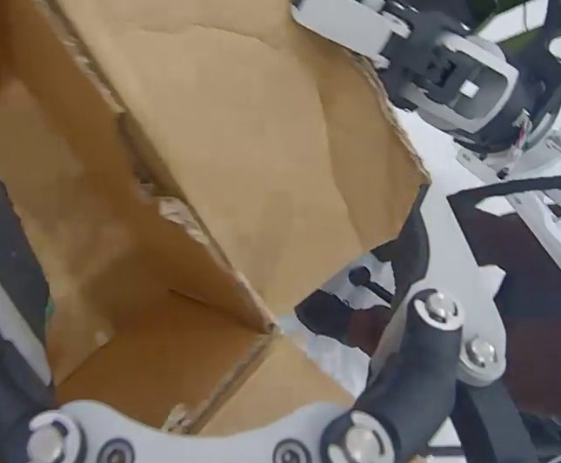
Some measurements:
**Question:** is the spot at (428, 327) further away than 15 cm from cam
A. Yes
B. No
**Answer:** B. No

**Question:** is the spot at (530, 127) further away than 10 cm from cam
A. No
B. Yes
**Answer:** B. Yes

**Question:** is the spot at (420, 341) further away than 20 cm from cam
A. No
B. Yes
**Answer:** A. No

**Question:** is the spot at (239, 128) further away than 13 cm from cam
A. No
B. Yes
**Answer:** B. Yes

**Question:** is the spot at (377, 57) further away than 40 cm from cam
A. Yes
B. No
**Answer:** B. No

